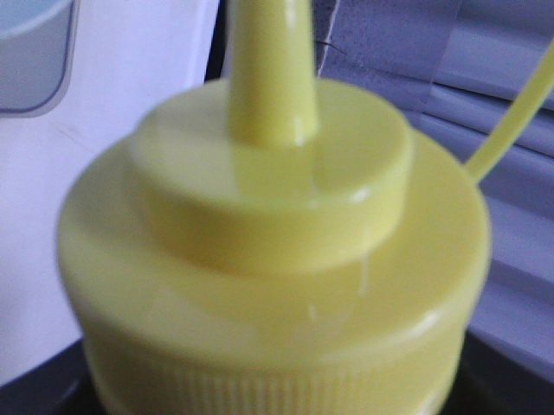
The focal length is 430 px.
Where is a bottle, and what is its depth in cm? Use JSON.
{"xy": [273, 252], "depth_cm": 5.1}
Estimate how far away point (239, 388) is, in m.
0.048
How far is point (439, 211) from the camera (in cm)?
6.1
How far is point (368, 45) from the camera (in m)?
0.385
